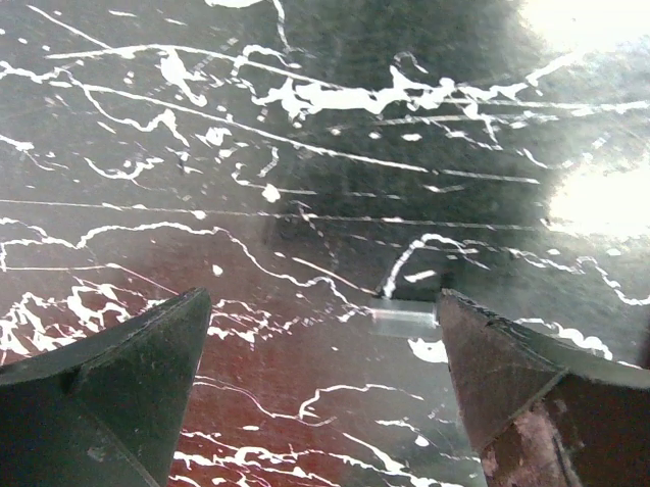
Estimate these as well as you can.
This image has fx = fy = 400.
the small shiny strip @ x=405, y=315 distance from lens - 161 mm.
point x=40, y=81 camera range - 165 mm.
estimated 3D distance, point x=384, y=367 to point x=584, y=403 - 114 mm.
more remote of point x=607, y=383 and point x=101, y=48 - Point x=101, y=48.
point x=138, y=347 to point x=584, y=403 depth separation - 29 mm.
point x=375, y=108/point x=384, y=367 closer to camera - Point x=375, y=108.
